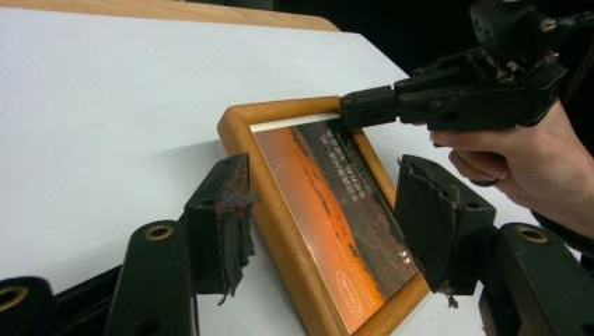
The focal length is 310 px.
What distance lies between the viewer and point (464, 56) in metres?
0.222

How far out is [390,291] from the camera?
20.5 cm

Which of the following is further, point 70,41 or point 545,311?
point 70,41

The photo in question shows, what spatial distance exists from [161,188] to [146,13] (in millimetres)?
292

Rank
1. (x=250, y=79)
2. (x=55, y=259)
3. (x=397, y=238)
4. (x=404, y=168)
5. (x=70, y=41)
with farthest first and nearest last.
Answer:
(x=250, y=79) > (x=70, y=41) > (x=397, y=238) > (x=55, y=259) > (x=404, y=168)

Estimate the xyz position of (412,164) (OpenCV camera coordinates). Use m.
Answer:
(0.037, -0.001, 0.098)

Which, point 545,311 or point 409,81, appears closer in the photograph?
point 545,311

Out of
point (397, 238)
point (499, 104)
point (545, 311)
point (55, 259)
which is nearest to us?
point (545, 311)

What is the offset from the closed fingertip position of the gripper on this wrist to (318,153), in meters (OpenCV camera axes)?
(0.006, -0.019, 0.114)

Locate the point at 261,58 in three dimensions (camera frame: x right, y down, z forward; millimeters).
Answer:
(-46, -141, 388)

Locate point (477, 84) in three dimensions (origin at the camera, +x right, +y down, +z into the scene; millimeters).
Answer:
(119, -55, 200)

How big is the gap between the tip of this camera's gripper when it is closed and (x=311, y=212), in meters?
0.088

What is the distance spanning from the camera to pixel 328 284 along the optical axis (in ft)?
0.596

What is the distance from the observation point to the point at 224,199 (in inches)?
3.12

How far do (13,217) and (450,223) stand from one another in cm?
21.1

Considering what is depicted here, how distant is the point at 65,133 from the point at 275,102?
146mm

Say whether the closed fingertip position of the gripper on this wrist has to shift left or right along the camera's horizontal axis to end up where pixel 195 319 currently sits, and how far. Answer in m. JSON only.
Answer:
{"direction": "left", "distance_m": 0.026}

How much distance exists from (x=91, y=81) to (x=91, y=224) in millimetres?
136

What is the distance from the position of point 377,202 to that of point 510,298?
0.576ft

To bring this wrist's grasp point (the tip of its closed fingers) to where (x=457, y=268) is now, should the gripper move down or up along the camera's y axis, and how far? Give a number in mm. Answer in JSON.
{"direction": "down", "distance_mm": 18}

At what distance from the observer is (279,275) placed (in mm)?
203

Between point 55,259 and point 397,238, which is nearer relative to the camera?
point 55,259

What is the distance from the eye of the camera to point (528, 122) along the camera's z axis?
0.631ft

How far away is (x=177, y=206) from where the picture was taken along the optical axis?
0.676 feet

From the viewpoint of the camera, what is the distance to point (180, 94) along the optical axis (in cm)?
28.1

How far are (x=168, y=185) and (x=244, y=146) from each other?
6.8 centimetres

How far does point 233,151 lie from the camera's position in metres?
0.194
